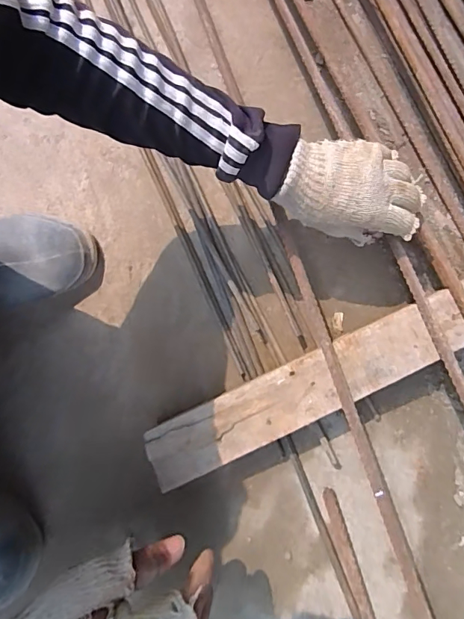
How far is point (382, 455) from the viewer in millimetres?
520

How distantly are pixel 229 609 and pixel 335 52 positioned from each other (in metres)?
0.667

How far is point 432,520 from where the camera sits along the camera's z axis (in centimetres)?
51.5

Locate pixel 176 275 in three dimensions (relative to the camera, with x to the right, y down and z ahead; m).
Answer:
(-0.062, -0.056, 0.561)

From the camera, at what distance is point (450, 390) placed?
0.512 meters

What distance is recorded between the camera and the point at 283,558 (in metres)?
0.544

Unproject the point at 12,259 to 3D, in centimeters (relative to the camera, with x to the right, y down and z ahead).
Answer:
(-24.1, -7.2, 54.4)

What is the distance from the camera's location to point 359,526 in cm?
53.3

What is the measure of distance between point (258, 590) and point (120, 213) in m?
0.440

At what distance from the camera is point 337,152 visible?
1.276 feet

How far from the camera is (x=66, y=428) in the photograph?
58.3 cm

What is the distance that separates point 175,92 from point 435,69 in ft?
1.308

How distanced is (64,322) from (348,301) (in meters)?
0.335

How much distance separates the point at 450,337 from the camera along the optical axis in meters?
0.450

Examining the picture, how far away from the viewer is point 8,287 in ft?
1.793

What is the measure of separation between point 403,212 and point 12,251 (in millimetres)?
435

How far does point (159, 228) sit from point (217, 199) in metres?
0.080

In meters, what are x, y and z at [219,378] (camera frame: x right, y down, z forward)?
(-0.008, 0.061, 0.540)
